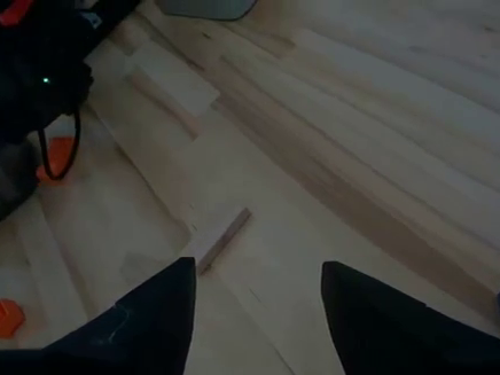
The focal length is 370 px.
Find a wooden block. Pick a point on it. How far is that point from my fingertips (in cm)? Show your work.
Where the fingertips would meet: at (263, 271), depth ≈ 10.9 cm
Wooden block: at (210, 240), depth ≈ 34.9 cm
Forward = object depth - fingertip depth = 34.9 - 10.9 = 24.0 cm
Right of the fingertips ≈ -2.7 cm
Down from the fingertips ≈ 1.2 cm
Total distance = sqrt(forward^2 + right^2 + down^2) = sqrt(24.0^2 + (-2.7)^2 + 1.2^2) = 24.2 cm
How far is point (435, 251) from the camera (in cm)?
27.0
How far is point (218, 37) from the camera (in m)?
0.488
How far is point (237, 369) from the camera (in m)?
0.298
